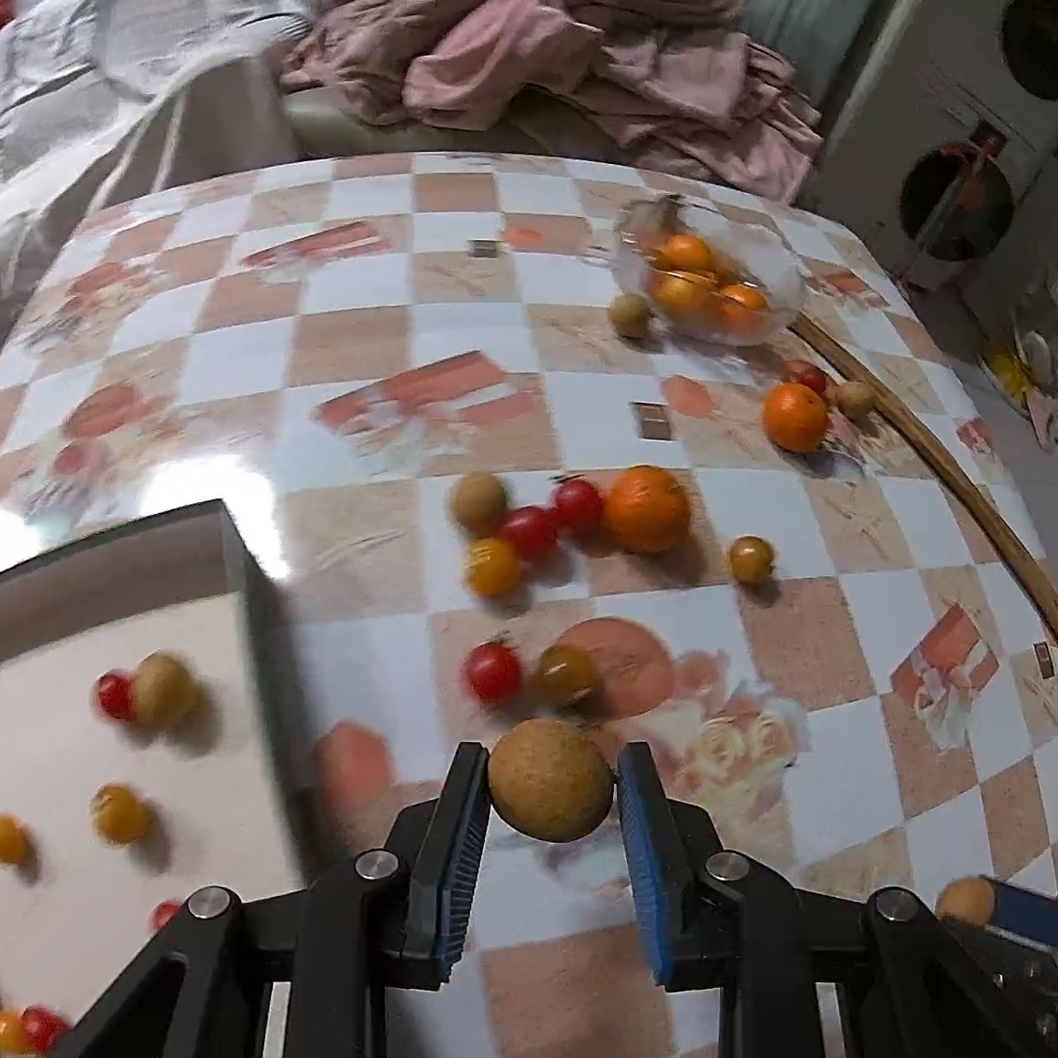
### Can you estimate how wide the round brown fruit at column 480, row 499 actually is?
Around 23 millimeters, I'd say.

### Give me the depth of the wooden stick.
Close to 286 millimeters.

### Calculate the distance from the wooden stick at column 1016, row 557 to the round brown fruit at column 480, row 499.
351 millimeters or so.

